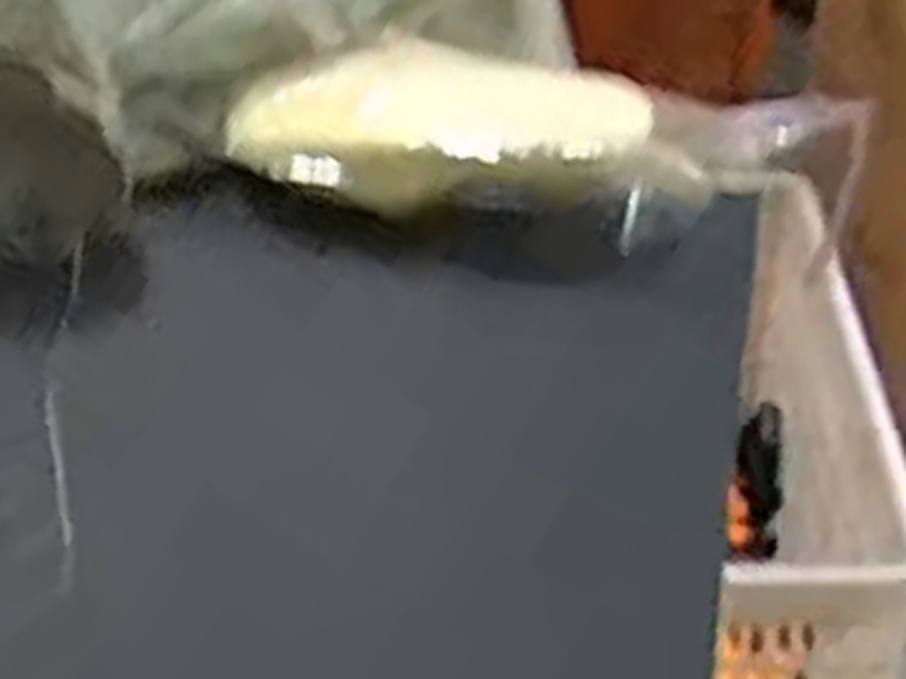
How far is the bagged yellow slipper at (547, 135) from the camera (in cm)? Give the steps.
Edges: (235, 103), (854, 192)
Real size across the view ≈ 34.6 cm
Size in the image = √((854 - 235)² + (192 - 103)²) = 625 px
Focal length ≈ 1640 px
Depth = focal length · real size / size in the image = 1640 · 34.6 / 625 = 90.8 cm
